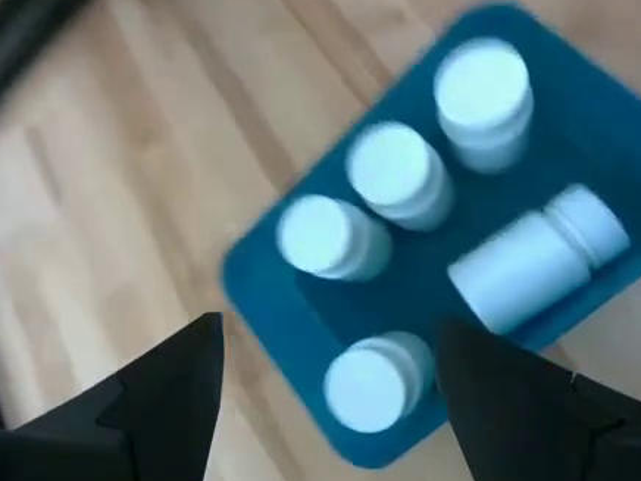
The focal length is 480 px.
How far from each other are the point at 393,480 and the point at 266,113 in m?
0.24

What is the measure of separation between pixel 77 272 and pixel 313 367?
23.8 centimetres

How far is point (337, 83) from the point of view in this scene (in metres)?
0.31

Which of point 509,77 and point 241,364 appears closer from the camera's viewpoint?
point 509,77

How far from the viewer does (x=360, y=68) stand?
0.30 metres

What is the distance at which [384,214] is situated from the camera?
0.743 ft

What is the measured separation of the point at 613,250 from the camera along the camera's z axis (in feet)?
0.72

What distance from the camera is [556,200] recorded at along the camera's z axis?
0.758 feet

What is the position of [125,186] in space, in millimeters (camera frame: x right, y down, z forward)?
(-154, -43, 366)

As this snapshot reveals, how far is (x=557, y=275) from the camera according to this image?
0.22 metres

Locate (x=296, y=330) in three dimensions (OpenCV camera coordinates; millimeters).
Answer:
(-14, 51, 270)

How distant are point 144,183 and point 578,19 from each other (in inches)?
11.67

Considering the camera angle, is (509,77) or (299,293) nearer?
(509,77)

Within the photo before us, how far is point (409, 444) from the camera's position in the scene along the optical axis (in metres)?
0.21

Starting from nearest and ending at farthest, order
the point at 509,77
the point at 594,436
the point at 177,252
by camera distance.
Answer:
1. the point at 594,436
2. the point at 509,77
3. the point at 177,252

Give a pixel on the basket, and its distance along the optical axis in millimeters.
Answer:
(252, 277), 249 millimeters

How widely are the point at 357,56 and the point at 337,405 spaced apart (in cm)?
21.2

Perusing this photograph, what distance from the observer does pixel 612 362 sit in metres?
0.24
